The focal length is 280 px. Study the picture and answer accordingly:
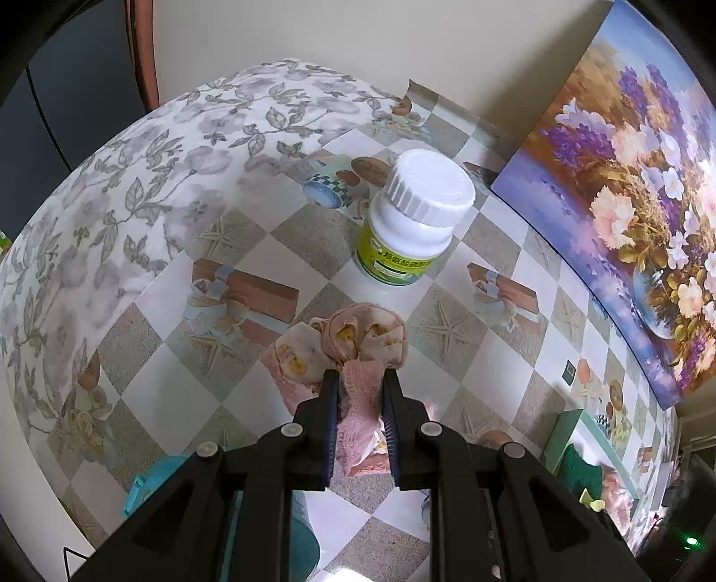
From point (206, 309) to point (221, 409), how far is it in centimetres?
7.5

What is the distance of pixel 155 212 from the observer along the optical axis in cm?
20.5

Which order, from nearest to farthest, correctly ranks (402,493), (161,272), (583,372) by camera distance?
(402,493)
(161,272)
(583,372)

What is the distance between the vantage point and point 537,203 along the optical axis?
274 millimetres

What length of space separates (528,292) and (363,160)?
0.762 ft

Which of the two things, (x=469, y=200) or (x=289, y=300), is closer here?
(x=469, y=200)

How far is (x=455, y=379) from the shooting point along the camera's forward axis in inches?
8.11

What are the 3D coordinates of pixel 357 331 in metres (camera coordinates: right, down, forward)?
(0.000, 0.011, 0.125)

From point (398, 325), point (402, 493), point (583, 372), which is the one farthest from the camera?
point (583, 372)

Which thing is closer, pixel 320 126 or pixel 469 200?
pixel 469 200

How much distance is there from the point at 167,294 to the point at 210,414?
102 millimetres

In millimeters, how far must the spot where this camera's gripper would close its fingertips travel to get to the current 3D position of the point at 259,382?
84

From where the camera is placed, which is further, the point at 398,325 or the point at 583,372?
the point at 583,372

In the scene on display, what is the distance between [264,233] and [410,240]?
0.420 ft

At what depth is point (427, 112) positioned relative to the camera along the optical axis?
31.8 centimetres

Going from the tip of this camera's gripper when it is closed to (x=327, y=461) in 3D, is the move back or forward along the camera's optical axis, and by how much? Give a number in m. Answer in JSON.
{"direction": "back", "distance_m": 0.061}

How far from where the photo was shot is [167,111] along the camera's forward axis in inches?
10.44

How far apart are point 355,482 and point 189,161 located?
0.349 m

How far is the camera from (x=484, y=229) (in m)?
0.273

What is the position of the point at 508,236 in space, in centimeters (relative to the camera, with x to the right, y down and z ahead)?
(17.7, -8.4, 27.9)

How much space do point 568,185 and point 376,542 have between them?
1.358ft

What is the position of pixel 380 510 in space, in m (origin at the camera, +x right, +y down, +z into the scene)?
(0.017, 0.147, 0.159)

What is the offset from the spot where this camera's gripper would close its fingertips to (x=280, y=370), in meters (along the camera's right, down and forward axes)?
(-0.038, -0.003, 0.001)

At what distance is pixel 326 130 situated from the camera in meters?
0.287

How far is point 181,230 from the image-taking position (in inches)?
8.05

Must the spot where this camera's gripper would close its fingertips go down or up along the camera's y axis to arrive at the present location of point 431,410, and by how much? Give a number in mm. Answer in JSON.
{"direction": "down", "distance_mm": 43}

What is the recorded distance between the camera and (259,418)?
169mm
